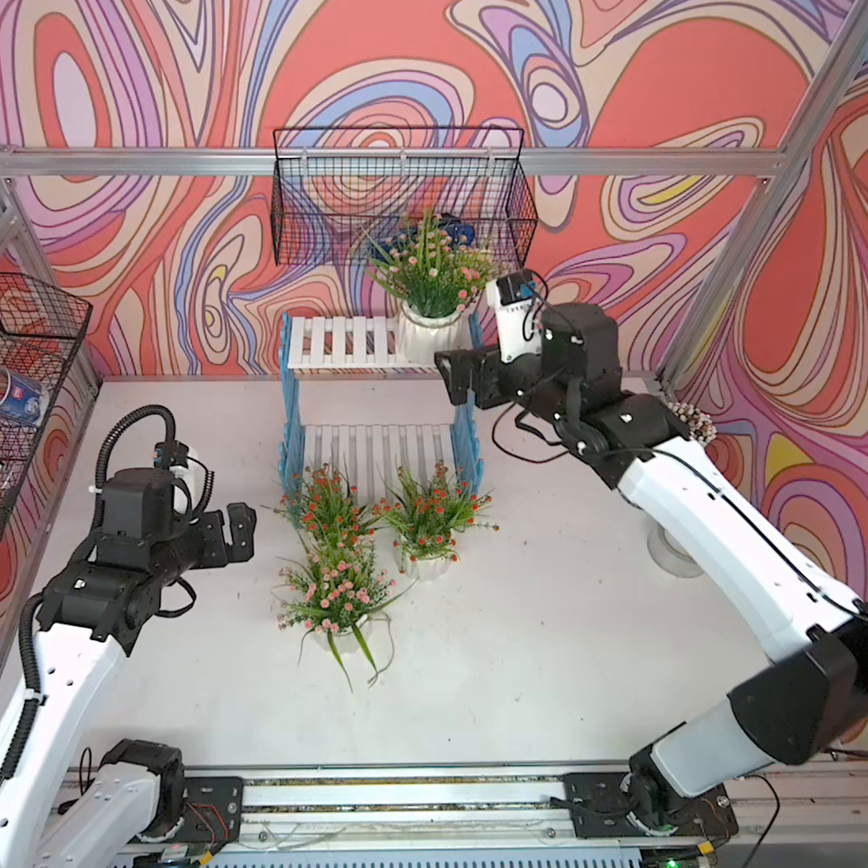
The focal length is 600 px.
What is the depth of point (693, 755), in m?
0.597
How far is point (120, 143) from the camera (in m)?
0.906
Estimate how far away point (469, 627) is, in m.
0.902
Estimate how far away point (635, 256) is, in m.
1.063
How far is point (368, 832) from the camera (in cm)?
73.5
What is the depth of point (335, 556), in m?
0.814
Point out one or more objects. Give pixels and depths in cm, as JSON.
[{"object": "blue stapler in basket", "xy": [458, 231], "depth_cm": 87.2}]
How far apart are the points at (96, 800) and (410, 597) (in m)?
0.494
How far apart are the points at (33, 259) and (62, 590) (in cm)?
72.9
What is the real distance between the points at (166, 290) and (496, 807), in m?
0.970
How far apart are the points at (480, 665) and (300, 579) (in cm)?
29.2
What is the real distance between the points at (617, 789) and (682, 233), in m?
0.866
